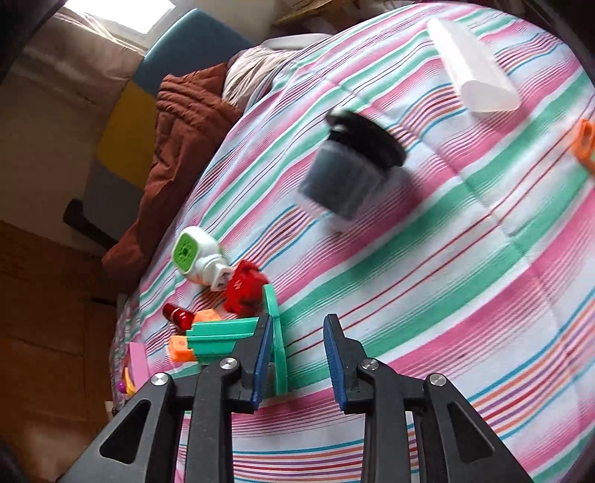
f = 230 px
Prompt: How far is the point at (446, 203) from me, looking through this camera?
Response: 108 millimeters

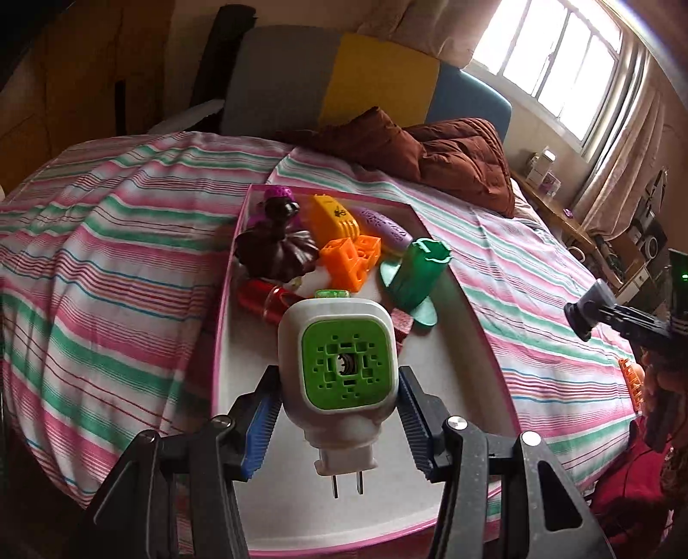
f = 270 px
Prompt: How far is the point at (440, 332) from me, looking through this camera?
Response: 214 millimeters

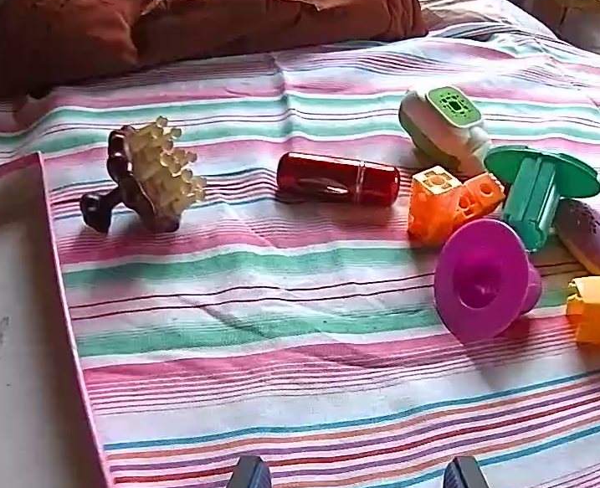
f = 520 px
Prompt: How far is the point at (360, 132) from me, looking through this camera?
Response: 372 millimeters

